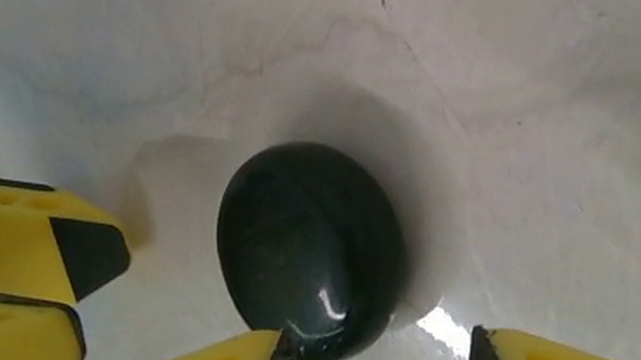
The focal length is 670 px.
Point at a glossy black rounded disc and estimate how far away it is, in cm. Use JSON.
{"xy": [311, 244], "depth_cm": 13.5}
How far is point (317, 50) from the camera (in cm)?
15.7
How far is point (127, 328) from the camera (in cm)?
22.9
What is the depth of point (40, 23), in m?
0.247
